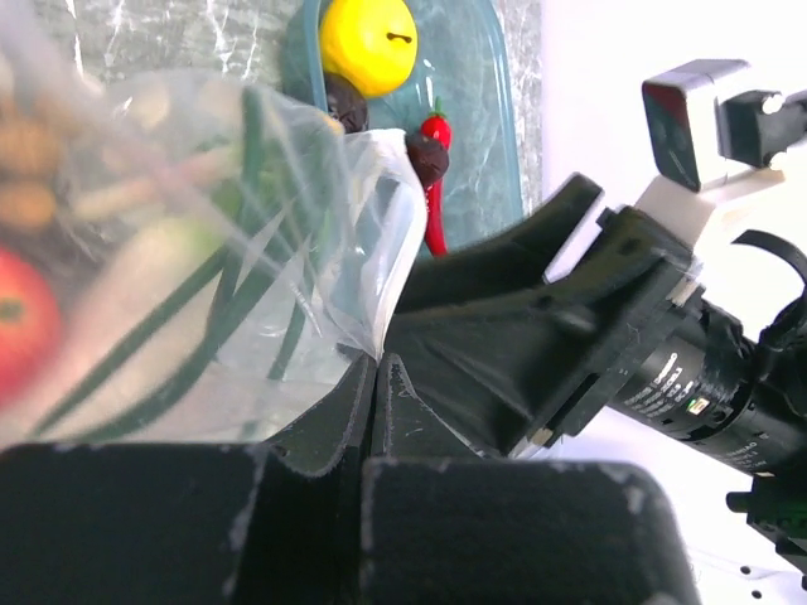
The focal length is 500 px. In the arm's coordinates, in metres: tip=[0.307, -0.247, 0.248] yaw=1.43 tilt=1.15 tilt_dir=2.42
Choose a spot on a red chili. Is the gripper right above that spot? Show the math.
Red chili: at (435, 126)
Where the gripper would land: (117, 330)
Offset right in the picture ≈ 0.284 m
Offset up in the picture ≈ 0.190 m
Picture right, in the arm's axes = (cos(yaw), sin(yaw)) = (cos(1.43), sin(1.43)) = (0.140, 0.990)
Picture up, in the arm's axes = (-sin(yaw), cos(yaw)) = (-0.990, 0.140)
Move = offset right · picture right + offset up · picture up = 0.284 · (0.140, 0.990) + 0.190 · (-0.990, 0.140) = (-0.148, 0.308) m
New position = tip + move = (0.307, -0.247) + (-0.148, 0.308) = (0.159, 0.061) m
Length of the move = √((-0.148)² + 0.308²) = 0.342 m
Lined up (within 0.02 m)? 0.342 ≥ 0.02, so no
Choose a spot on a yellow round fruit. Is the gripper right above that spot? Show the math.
Yellow round fruit: at (368, 37)
Where the gripper would land: (117, 330)
Offset right in the picture ≈ 0.155 m
Offset up in the picture ≈ 0.214 m
Picture right, in the arm's axes = (cos(yaw), sin(yaw)) = (cos(1.43), sin(1.43)) = (0.140, 0.990)
Picture up, in the arm's axes = (-sin(yaw), cos(yaw)) = (-0.990, 0.140)
Move = offset right · picture right + offset up · picture up = 0.155 · (0.140, 0.990) + 0.214 · (-0.990, 0.140) = (-0.190, 0.183) m
New position = tip + move = (0.307, -0.247) + (-0.190, 0.183) = (0.117, -0.064) m
Length of the move = √((-0.190)² + 0.183²) = 0.264 m
Lined up (within 0.02 m)? 0.264 ≥ 0.02, so no
